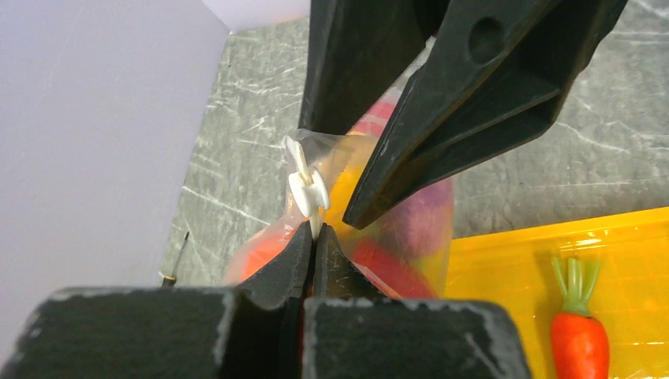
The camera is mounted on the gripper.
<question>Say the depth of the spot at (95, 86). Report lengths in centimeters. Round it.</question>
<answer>47 centimeters from the camera.</answer>
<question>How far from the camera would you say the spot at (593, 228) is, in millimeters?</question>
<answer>The camera is 287 millimeters from the spot at (593, 228).</answer>
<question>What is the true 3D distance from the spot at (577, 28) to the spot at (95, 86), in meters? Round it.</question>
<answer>They're about 0.57 meters apart.</answer>
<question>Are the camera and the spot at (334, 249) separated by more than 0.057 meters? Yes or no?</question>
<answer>Yes.</answer>
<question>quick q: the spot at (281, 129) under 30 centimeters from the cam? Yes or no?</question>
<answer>No.</answer>
